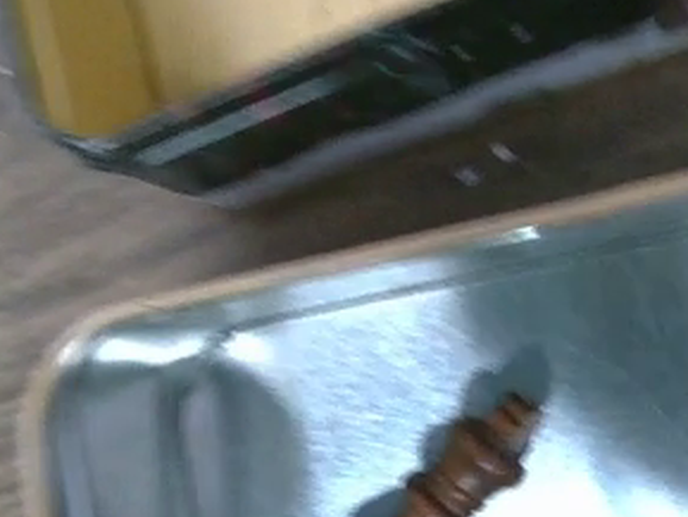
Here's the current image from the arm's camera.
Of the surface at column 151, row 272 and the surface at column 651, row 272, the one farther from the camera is the surface at column 151, row 272.
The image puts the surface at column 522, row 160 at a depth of 7.2 inches.
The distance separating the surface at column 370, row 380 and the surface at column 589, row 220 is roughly 2.7 inches.
